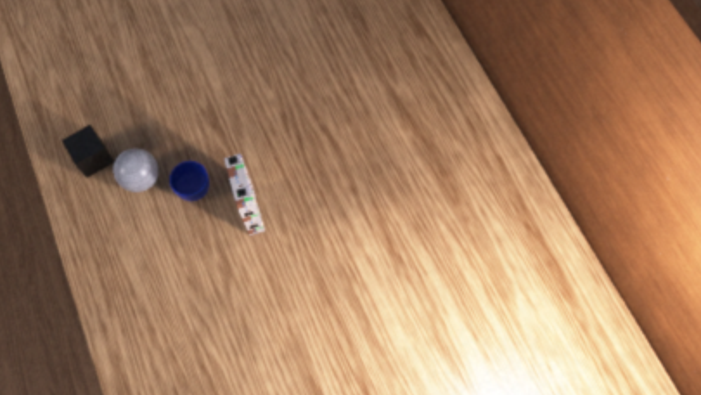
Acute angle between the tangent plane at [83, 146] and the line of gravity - 89°
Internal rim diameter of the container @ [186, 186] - 2 inches
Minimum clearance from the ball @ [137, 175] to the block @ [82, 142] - 1 inch
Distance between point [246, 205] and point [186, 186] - 7 inches
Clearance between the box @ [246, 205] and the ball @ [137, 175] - 5 inches
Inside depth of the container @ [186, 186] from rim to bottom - 1 inch
